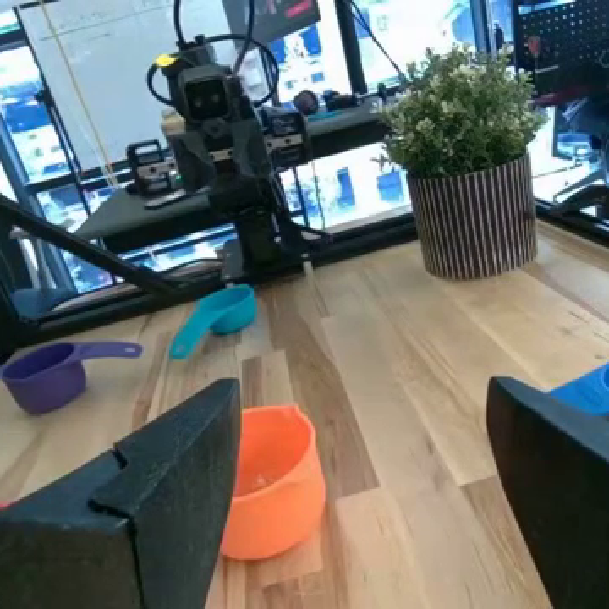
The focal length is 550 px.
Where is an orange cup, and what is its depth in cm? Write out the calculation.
Position in the image: (279, 493)
Edges: (268, 557), (292, 405)
Apparent size = sqrt((292 - 268)^2 + (557 - 405)^2) = 154 px
Physical size: about 8.5 cm
Distance = focal length * physical size / apparent size = 550 * 8.5 / 154 = 30.4 cm
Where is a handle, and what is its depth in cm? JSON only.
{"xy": [88, 349], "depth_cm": 56.9}
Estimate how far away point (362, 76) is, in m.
1.59
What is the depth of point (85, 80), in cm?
290.3
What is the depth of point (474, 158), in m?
0.54
